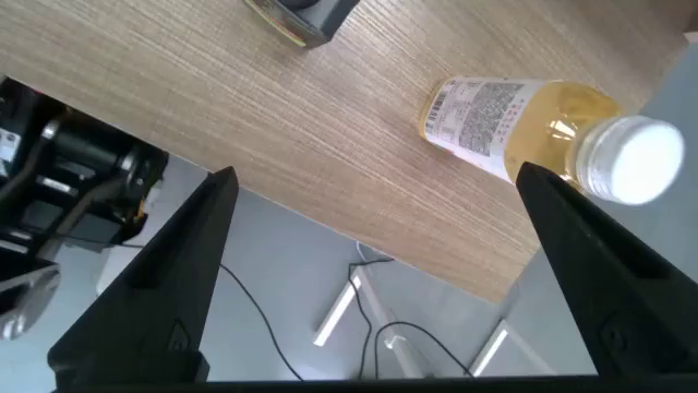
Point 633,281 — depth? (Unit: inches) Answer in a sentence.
The depth is 2.9 inches.
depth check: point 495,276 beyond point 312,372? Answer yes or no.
No
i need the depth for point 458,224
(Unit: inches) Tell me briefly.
Maybe 13.7 inches.
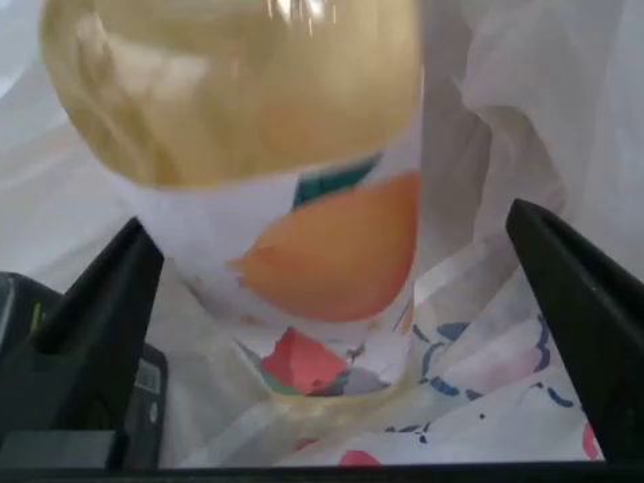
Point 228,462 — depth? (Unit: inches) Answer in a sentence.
The depth is 6.2 inches.
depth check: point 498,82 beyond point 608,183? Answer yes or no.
Yes
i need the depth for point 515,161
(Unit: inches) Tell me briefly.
Maybe 7.8 inches.
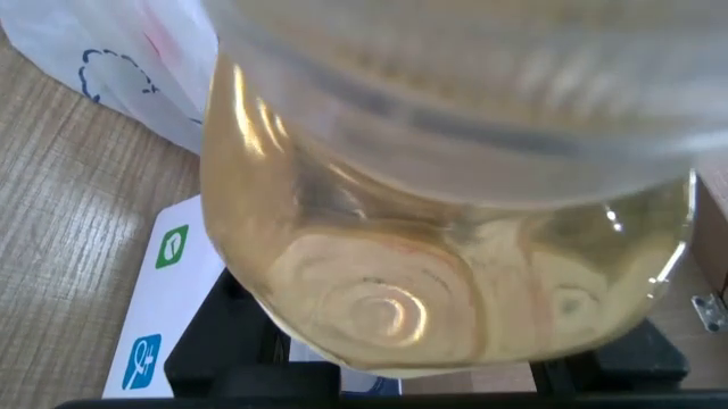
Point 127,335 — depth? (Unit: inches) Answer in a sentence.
The depth is 5.1 inches.
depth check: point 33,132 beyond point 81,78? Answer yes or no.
No
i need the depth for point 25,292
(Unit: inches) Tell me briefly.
Maybe 4.6 inches.
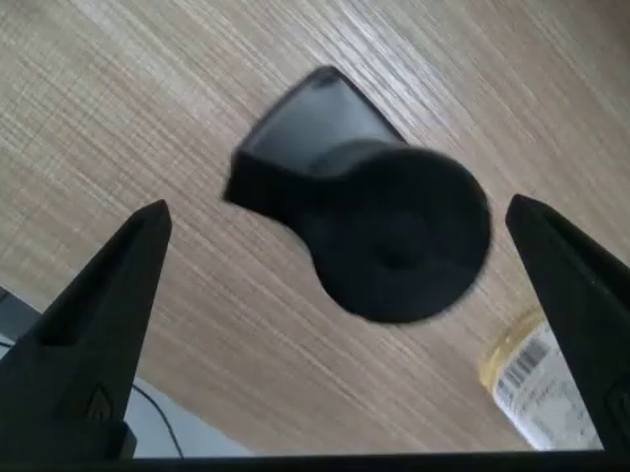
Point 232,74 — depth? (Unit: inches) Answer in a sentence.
The depth is 7.0 inches.
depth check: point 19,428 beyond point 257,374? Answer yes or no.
No
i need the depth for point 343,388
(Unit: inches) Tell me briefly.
Maybe 8.6 inches.
